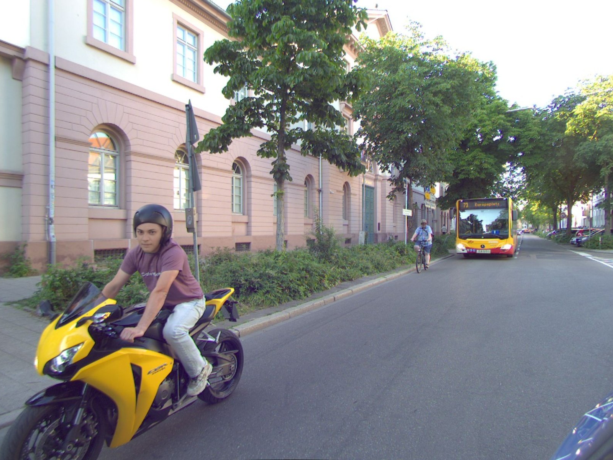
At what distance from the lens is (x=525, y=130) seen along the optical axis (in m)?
29.4

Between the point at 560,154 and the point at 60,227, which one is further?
the point at 560,154

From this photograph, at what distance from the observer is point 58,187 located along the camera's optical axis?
32.1ft

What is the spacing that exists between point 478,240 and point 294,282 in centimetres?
1385

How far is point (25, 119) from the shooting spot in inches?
366

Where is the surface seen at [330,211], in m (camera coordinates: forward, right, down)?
(22.67, 1.42, -1.05)

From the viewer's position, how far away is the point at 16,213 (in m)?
9.30

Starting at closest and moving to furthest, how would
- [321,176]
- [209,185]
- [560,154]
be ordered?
[209,185]
[321,176]
[560,154]

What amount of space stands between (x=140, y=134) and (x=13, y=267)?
16.9ft

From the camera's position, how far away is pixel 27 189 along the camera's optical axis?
9264mm

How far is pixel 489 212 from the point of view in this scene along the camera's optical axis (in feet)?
62.0

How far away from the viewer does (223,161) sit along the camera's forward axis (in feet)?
50.4

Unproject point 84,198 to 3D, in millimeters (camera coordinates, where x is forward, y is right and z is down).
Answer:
(10410, -6208, -841)

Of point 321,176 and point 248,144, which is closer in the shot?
point 248,144

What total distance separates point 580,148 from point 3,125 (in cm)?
3328

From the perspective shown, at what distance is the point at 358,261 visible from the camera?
1235cm

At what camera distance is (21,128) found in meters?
9.33

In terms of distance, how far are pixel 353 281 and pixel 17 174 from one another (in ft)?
29.4

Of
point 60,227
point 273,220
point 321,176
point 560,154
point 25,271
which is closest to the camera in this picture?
point 25,271

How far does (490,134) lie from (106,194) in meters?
27.4

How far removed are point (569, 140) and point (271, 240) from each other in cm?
2467

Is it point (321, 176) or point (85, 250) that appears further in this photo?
point (321, 176)

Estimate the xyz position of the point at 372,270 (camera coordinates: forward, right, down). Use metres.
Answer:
(12.26, 2.11, 1.25)
